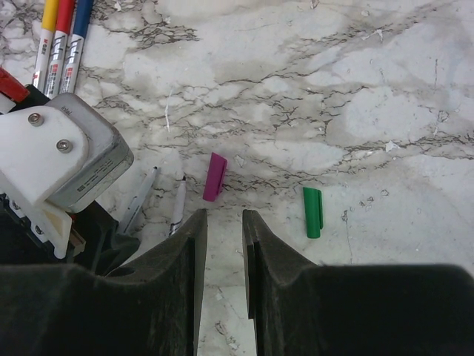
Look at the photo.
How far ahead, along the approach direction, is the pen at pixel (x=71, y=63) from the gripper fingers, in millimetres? 186mm.
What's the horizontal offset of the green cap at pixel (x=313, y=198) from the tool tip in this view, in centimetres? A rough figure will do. Right: 7cm.
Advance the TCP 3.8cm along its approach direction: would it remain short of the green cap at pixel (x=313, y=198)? Yes.
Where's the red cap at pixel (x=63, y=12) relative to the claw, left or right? Left.
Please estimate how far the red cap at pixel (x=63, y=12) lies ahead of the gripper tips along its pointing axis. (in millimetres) 224mm.
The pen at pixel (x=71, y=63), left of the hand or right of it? Left.
